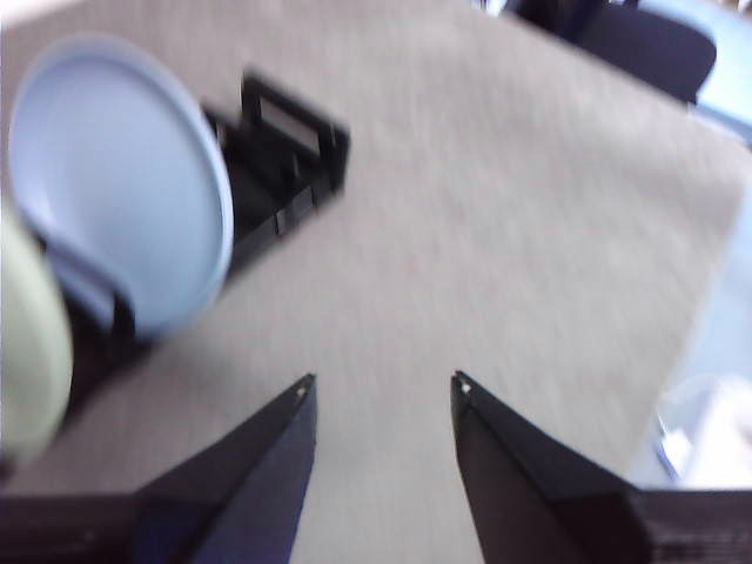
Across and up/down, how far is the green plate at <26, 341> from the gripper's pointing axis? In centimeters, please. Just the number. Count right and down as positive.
(-20.4, 6.7)
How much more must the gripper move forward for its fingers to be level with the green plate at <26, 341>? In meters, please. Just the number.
0.160
